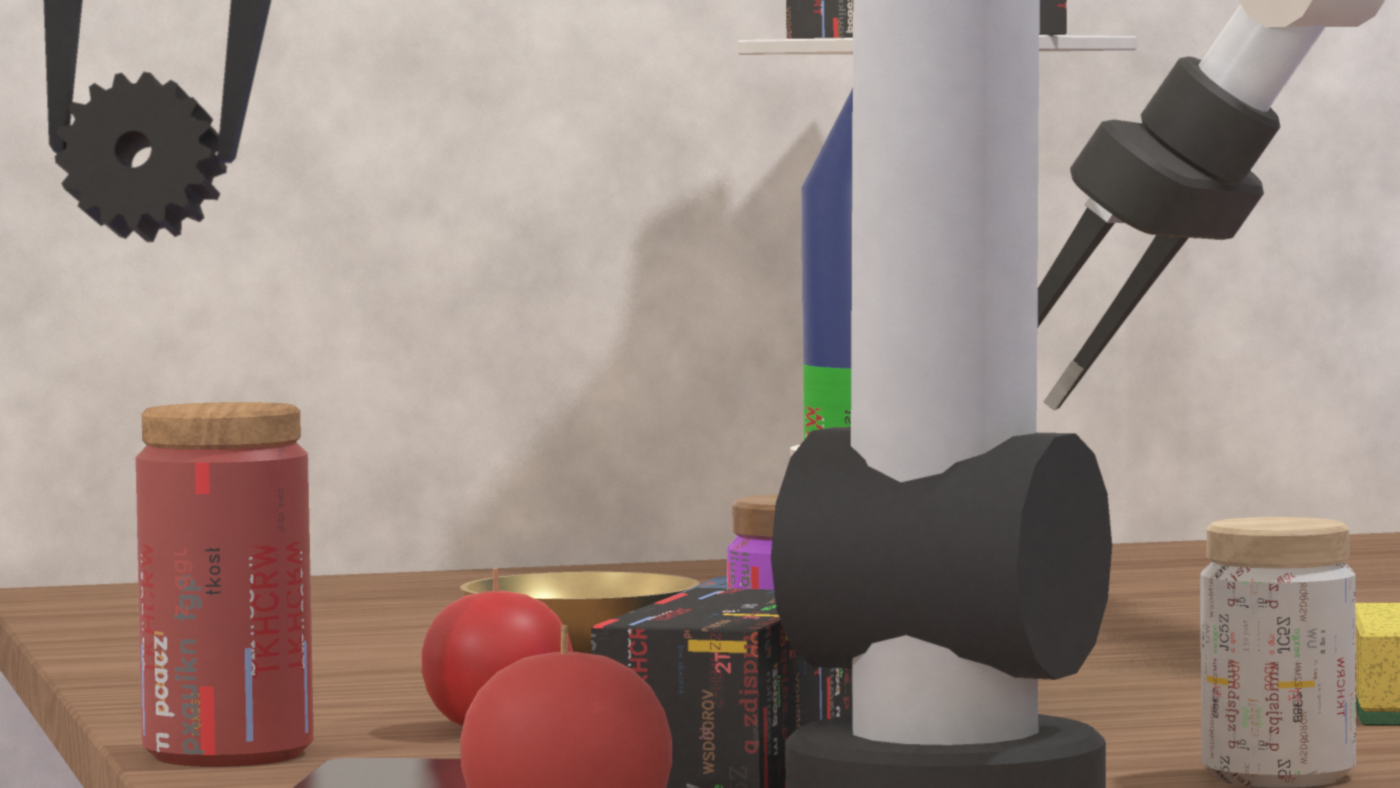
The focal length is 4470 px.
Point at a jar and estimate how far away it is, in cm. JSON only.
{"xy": [224, 584], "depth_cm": 183.6}
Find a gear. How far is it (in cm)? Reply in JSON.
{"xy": [116, 144], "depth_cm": 119.3}
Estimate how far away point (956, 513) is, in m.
1.63
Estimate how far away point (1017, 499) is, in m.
1.62
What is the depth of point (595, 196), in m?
2.58
